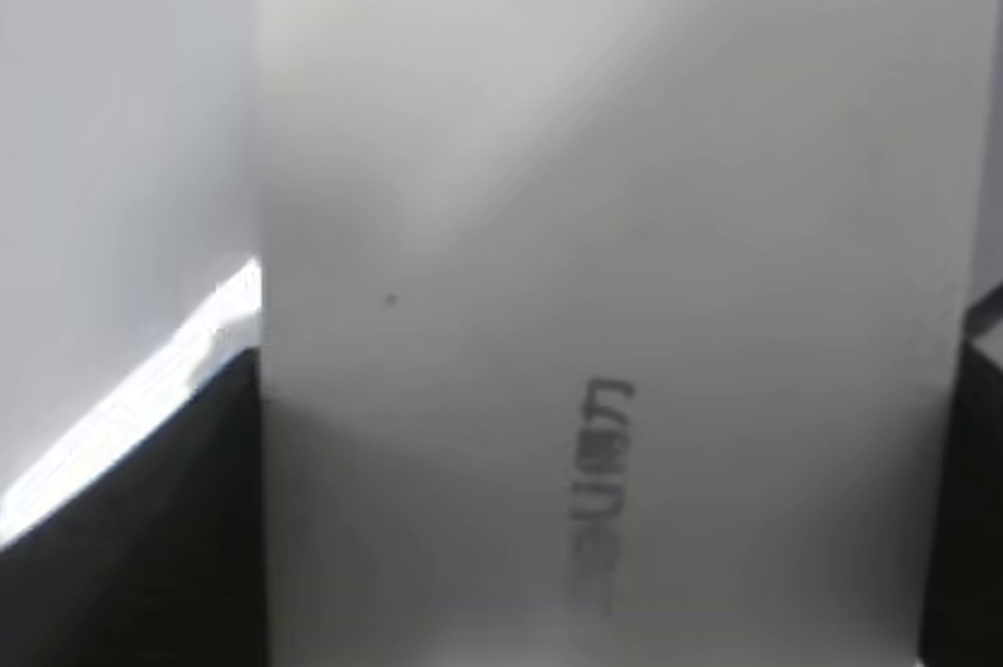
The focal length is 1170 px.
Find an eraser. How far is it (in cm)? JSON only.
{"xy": [613, 238], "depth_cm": 9.5}
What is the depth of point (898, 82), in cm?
9.4
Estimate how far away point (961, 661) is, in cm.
10.1
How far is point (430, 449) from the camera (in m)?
0.10
